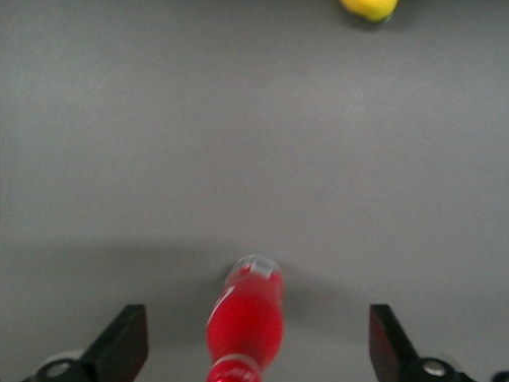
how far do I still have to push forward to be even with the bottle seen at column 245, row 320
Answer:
8 centimetres
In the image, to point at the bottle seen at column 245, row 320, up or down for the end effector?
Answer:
Down
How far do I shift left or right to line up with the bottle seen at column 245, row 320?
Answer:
Left: 1 centimetre
